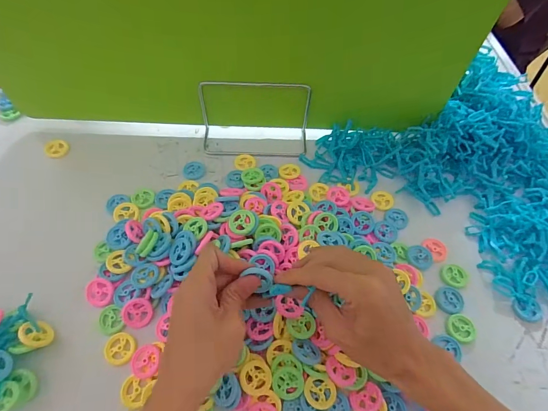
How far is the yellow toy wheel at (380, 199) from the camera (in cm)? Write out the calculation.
Opposite edges: (370, 200), (394, 200)
Physical span ≈ 3.1 cm
Span in pixels = 394 - 370 = 24 px
Focal length ≈ 330 px
Distance = focal length × physical span / span in pixels = 330 × 3.1 / 24 = 42.6 cm
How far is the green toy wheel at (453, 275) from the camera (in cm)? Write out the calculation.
Opposite edges: (440, 276), (467, 276)
Physical span ≈ 3.2 cm
Span in pixels = 467 - 440 = 27 px
Distance = focal length × physical span / span in pixels = 330 × 3.2 / 27 = 39.1 cm
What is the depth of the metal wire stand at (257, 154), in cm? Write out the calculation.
Opposite edges: (201, 110), (309, 112)
Physical span ≈ 15.1 cm
Span in pixels = √((309 - 201)² + (112 - 110)²) = 108 px
Distance = focal length × physical span / span in pixels = 330 × 15.1 / 108 = 46.1 cm
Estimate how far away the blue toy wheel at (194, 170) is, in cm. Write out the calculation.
Opposite edges: (182, 170), (206, 170)
Physical span ≈ 3.2 cm
Span in pixels = 206 - 182 = 24 px
Distance = focal length × physical span / span in pixels = 330 × 3.2 / 24 = 44.0 cm
